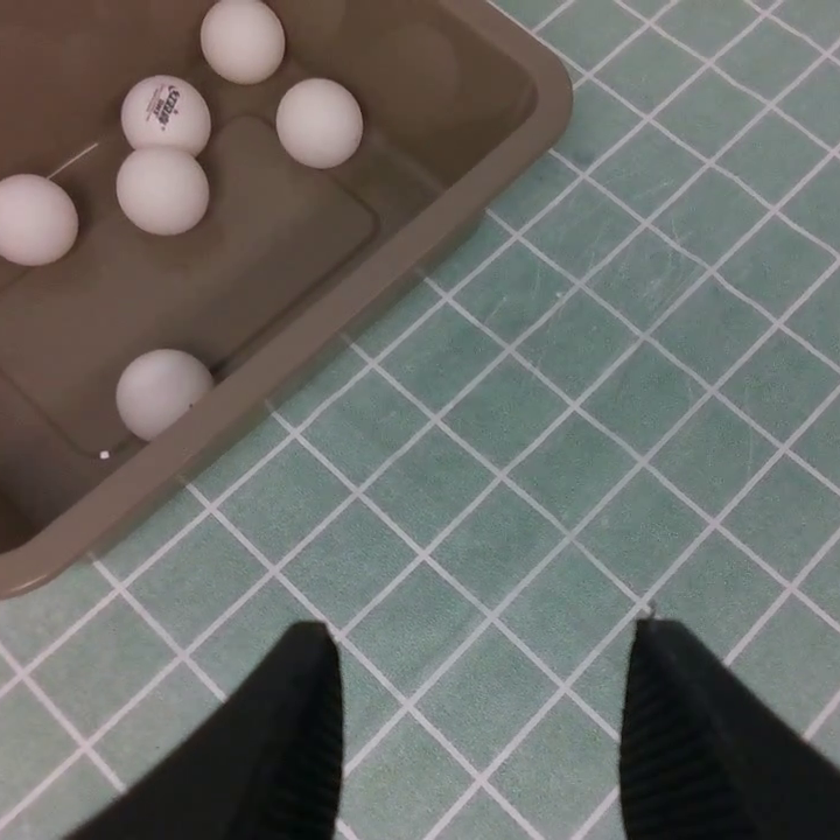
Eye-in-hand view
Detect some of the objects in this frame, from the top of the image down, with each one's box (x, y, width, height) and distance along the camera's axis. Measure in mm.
- white ball: [200, 0, 86, 85]; 492 mm
- white ball: [121, 76, 90, 79]; 470 mm
- white ball: [275, 78, 89, 91]; 473 mm
- white ball: [117, 147, 93, 89]; 456 mm
- white ball: [116, 349, 98, 92]; 418 mm

